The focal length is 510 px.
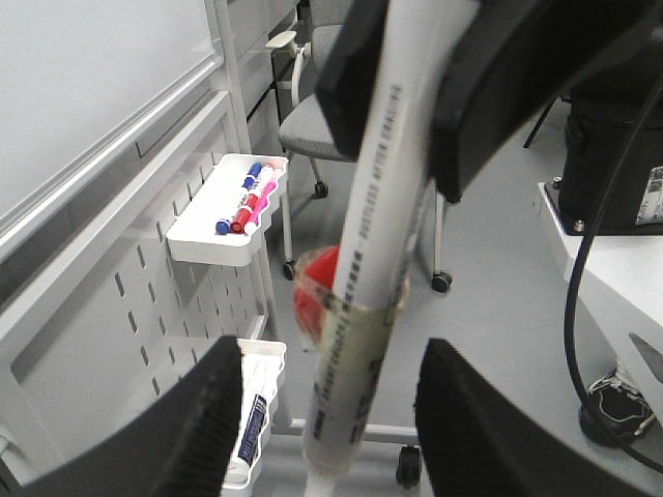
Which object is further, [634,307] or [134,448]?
[634,307]

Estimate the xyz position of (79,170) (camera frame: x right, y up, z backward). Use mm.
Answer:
(-177, 40, -361)

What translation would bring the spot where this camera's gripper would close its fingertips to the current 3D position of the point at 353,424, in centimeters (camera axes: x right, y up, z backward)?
(0.5, -1.3, -0.4)

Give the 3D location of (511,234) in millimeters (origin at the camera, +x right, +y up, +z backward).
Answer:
(612, -23, -1750)

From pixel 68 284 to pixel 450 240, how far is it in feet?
4.914

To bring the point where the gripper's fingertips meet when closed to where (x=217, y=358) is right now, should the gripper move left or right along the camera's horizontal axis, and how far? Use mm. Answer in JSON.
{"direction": "left", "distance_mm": 22}

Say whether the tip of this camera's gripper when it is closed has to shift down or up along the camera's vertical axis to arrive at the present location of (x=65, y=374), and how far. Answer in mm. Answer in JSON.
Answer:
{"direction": "down", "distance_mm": 69}

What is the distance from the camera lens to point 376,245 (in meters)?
0.100

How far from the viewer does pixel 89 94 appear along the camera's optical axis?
37.7cm

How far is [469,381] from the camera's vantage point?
0.305 ft

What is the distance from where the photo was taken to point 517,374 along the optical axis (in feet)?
4.097

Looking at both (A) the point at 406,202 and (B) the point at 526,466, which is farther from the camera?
(A) the point at 406,202

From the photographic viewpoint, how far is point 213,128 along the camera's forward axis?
2.096 ft

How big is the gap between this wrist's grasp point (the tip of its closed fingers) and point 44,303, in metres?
0.275

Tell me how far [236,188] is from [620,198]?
1.325 feet

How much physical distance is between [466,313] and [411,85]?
4.653 ft

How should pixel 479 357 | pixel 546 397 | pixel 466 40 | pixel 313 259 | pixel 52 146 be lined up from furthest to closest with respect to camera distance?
pixel 479 357
pixel 546 397
pixel 52 146
pixel 313 259
pixel 466 40

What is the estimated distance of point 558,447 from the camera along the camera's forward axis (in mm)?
75

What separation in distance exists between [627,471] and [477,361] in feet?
1.229

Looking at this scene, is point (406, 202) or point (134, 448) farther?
point (406, 202)

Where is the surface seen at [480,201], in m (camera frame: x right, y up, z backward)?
(0.562, 0.100, -1.943)

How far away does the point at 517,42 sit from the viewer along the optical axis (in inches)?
3.53

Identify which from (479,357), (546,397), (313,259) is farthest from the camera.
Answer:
(479,357)

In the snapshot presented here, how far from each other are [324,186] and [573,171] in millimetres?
1662

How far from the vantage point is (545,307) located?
1.440 metres

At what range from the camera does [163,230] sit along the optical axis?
0.508m

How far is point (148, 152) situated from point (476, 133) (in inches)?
17.28
